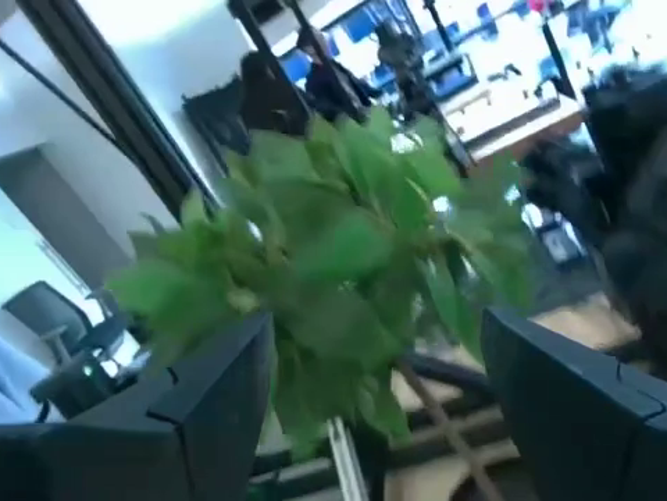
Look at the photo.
Q1. Let me know the depth of the plant located at (349,265). (Unit: cm) No need to be exact.
A1. roughly 22 centimeters

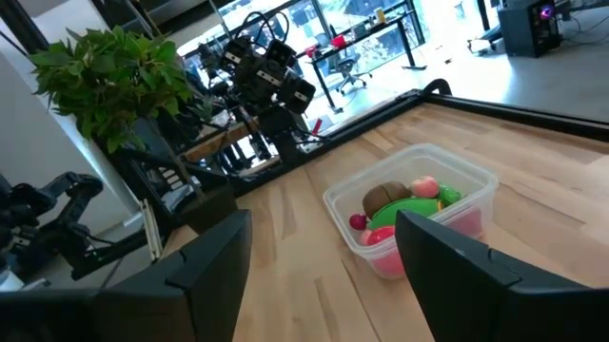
Q2. Let me know the depth of the surface at (575,81). (Unit: cm) No need to be exact.
A2. roughly 221 centimeters

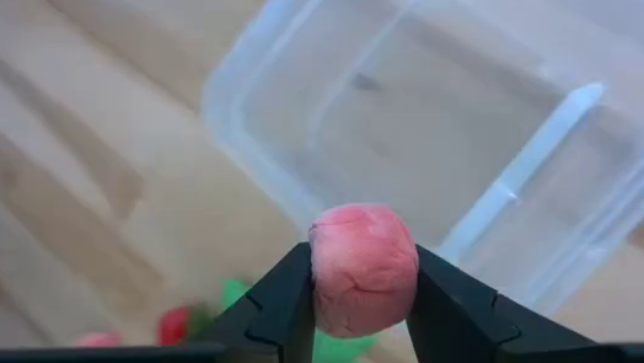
Q3. Let me know the depth of the pink fruit located at (361,268). (Unit: cm) No need to be exact.
A3. roughly 8 centimeters

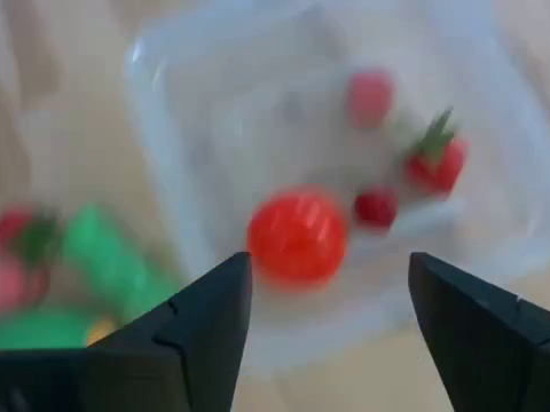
Q4. Let me know the depth of the red ball located at (298,238). (Unit: cm) No need to be exact.
A4. roughly 19 centimeters

